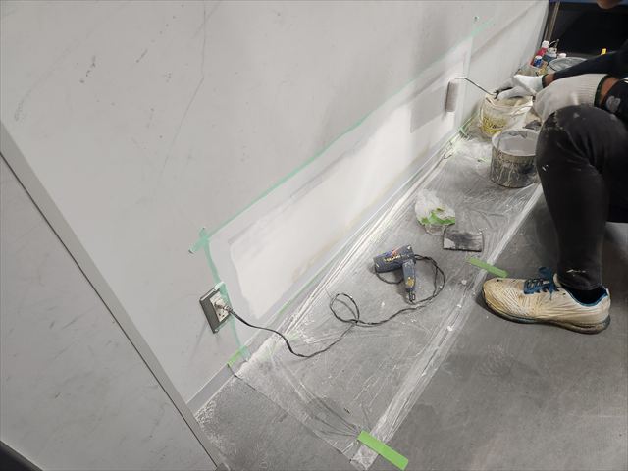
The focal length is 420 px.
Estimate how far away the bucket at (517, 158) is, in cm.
160.7
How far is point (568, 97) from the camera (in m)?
1.022
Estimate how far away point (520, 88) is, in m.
1.512
